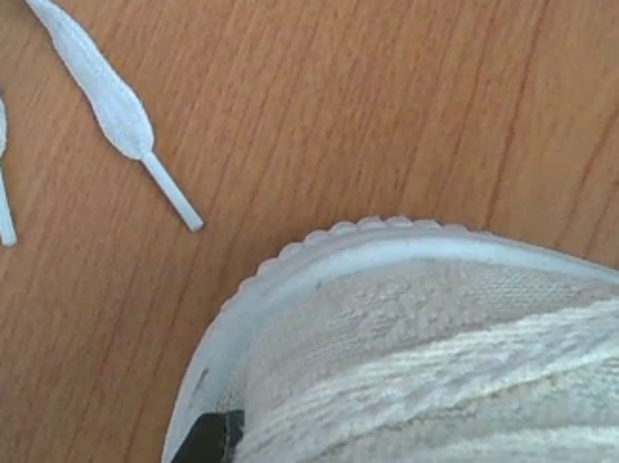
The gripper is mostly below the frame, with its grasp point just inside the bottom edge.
Please report the left/right offset of the shoe located at (606, 456) from the gripper. Report lengths in cm. Use signs: + is right.
+3.1
